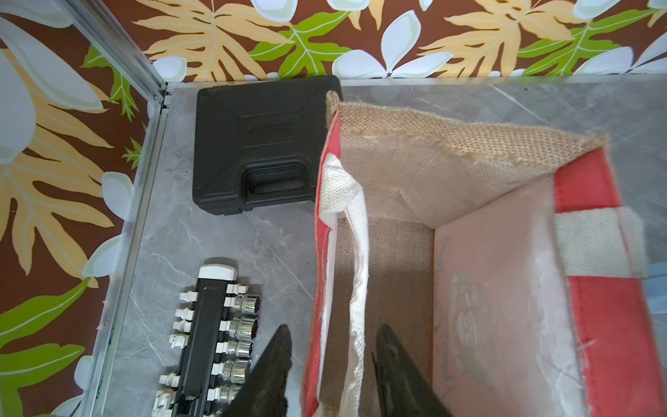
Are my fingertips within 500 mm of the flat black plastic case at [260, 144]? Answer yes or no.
yes

